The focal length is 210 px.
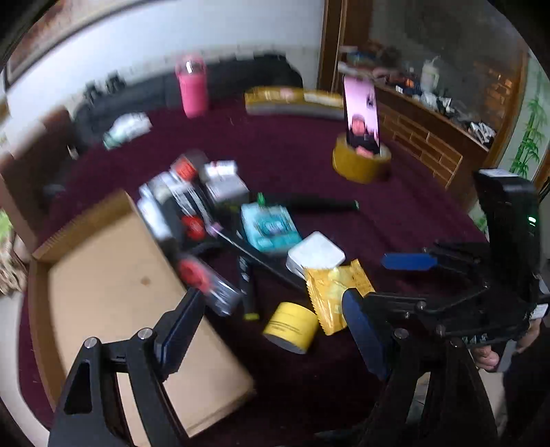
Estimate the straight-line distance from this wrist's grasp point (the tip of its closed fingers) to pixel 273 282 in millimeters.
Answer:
94

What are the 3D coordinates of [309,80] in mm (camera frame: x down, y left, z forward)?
(-1388, -330, 1563)

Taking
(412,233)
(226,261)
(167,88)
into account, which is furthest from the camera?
(167,88)

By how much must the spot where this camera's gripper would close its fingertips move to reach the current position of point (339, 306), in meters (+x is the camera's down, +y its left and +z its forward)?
(0.029, -0.056, 0.034)

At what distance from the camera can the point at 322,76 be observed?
138.0 centimetres

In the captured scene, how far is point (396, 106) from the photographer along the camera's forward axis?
826mm

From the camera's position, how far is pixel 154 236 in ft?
0.729

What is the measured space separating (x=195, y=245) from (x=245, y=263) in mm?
57

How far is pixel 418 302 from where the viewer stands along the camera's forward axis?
11.6 cm

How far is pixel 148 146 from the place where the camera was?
422 mm

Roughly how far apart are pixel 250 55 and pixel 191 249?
1.773 metres

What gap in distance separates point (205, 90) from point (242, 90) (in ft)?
3.319

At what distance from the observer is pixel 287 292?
0.710 ft

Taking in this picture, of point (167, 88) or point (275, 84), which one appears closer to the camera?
point (167, 88)

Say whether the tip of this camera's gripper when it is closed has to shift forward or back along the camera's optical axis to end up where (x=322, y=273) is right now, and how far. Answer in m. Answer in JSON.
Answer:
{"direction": "forward", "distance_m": 0.056}

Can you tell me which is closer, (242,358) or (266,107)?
(242,358)

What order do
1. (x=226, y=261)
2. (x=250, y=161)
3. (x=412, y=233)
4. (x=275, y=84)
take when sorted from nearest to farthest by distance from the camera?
1. (x=226, y=261)
2. (x=412, y=233)
3. (x=250, y=161)
4. (x=275, y=84)

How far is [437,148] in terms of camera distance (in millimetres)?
715

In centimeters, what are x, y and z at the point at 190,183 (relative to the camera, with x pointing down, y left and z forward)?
(-6.7, 11.6, 27.4)

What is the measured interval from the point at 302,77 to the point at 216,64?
0.808m

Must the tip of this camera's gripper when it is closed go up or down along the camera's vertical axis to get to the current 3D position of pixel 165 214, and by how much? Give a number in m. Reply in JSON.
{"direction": "up", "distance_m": 0.056}

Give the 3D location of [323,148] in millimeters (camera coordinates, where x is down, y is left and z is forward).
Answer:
(-178, -107, 419)

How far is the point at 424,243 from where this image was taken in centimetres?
26.3

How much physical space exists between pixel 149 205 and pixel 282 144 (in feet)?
0.972

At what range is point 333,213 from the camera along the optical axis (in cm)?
29.4

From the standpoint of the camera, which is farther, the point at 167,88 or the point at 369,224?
the point at 167,88

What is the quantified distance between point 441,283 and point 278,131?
45.2cm
